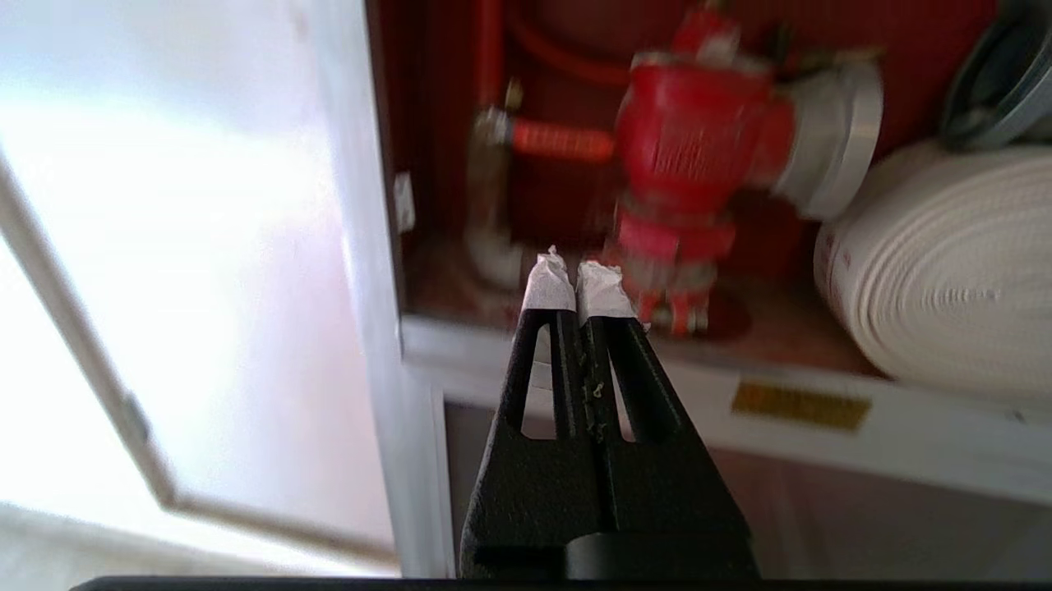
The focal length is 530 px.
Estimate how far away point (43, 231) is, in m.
0.77
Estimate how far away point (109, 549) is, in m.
1.23
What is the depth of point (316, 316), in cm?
74.9
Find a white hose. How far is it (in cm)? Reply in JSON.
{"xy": [933, 255], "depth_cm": 34.4}
